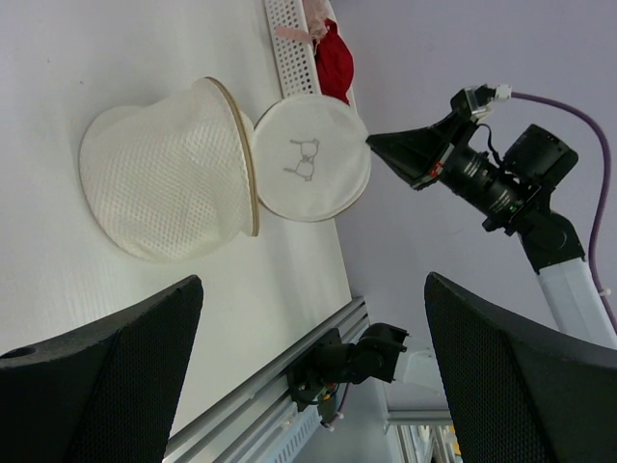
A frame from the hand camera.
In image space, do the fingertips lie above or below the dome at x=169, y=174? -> below
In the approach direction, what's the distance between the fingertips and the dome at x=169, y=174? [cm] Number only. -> 16.6
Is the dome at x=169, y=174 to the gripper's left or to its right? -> left
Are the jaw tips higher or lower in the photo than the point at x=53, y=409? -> higher
